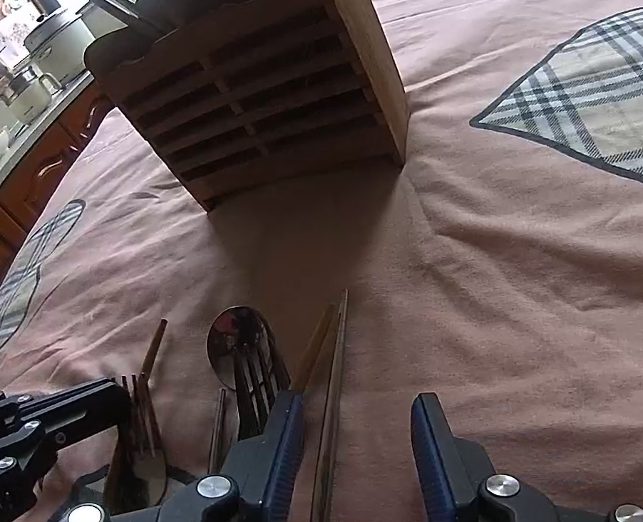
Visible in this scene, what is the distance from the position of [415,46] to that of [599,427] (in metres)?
0.32

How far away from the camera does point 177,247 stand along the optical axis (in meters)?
0.28

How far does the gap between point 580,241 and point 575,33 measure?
0.20 metres

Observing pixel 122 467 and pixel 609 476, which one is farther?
pixel 122 467

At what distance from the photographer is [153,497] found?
15.7 centimetres

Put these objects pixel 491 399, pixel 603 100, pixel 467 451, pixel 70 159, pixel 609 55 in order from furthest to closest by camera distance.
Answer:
pixel 70 159
pixel 609 55
pixel 603 100
pixel 491 399
pixel 467 451

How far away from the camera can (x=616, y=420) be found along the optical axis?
100 millimetres

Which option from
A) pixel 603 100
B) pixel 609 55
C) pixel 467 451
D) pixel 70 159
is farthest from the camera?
pixel 70 159

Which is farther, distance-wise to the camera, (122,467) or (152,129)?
(152,129)

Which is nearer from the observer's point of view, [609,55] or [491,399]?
[491,399]

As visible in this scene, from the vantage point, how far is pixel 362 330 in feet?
0.56

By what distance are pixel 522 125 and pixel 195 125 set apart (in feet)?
0.59

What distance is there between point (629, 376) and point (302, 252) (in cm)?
15.6

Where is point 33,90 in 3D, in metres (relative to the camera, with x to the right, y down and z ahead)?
(-1.081, -0.648, 1.294)

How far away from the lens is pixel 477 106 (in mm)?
237

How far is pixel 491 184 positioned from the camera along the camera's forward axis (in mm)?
191

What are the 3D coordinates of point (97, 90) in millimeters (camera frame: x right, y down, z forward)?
(-805, -615, 1342)

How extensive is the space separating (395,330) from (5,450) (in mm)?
158

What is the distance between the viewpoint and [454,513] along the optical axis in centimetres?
7.1

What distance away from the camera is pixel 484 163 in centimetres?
20.3

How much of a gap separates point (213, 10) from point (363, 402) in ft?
0.61

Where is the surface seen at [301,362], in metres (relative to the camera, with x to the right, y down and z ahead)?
(-0.008, 0.040, 0.172)

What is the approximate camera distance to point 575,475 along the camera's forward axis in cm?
9.8
